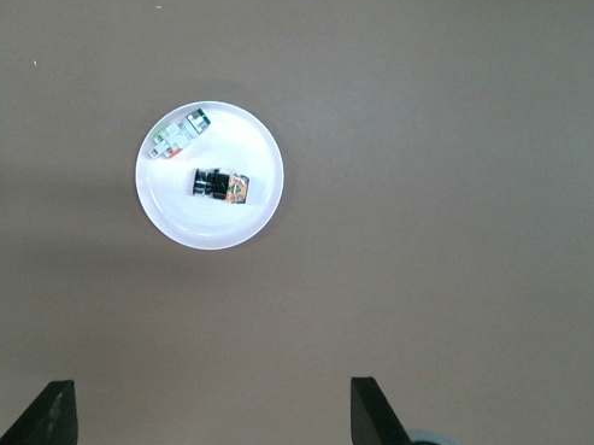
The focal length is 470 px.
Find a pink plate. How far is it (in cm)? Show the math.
Location: (210, 223)
Edge pixels: (135, 176), (283, 176)
Size in the image = 283 − 135 = 148 px
True size ≈ 18.5 cm
Depth = focal length × true size ÷ size in the image = 470 × 18.5 ÷ 148 = 58.8 cm
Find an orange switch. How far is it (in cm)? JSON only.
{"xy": [221, 186], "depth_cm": 57.9}
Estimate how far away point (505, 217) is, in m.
0.611
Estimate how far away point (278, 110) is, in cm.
58.5
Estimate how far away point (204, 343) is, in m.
0.630
